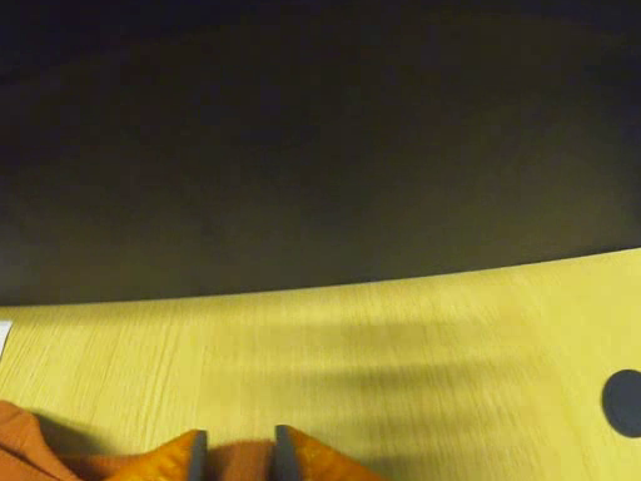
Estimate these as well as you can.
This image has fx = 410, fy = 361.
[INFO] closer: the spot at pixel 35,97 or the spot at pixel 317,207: spot at pixel 35,97
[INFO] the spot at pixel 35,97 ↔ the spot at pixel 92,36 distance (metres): 0.040
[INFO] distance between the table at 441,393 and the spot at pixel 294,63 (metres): 0.193
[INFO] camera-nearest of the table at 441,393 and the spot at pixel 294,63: spot at pixel 294,63
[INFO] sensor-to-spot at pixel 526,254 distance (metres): 0.264
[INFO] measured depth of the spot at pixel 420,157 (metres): 0.180
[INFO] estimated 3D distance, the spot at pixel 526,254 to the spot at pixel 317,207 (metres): 0.167
